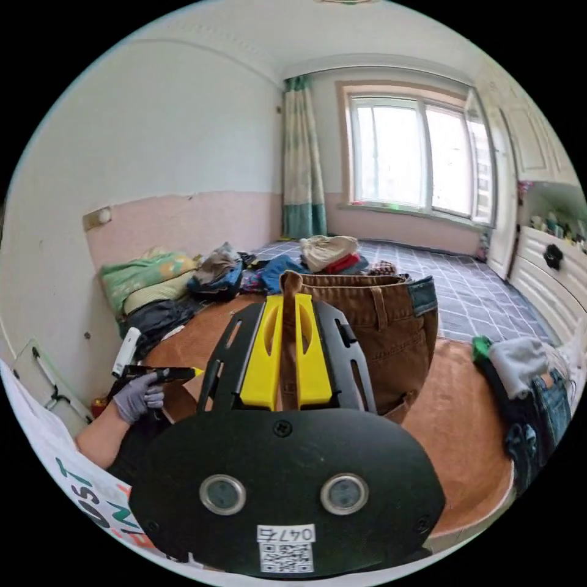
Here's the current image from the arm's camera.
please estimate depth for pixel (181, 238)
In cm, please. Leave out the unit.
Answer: 139.2
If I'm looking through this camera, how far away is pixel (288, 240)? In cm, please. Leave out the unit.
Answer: 263.9
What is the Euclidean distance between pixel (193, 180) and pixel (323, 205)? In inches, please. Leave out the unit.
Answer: 73.6
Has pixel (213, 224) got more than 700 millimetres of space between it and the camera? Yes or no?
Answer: Yes.
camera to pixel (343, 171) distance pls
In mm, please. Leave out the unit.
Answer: 2231
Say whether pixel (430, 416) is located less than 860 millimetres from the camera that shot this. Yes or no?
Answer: Yes.
